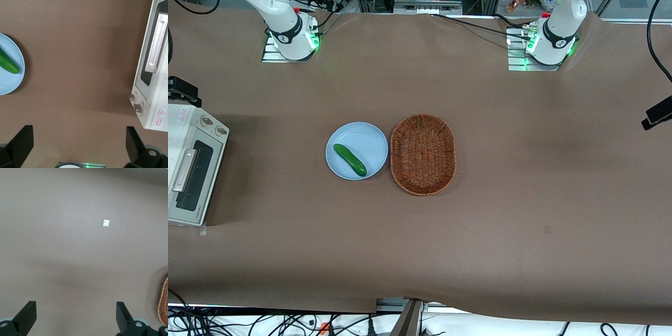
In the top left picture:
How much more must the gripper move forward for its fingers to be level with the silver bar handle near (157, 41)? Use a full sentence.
Along the tool axis, the silver bar handle near (157, 41) sits beyond the tool tip by 21.2 cm.
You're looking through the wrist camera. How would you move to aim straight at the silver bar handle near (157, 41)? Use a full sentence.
The sideways and vertical offset from the gripper's axis to the silver bar handle near (157, 41) is 15.4 cm right and 9.6 cm up.
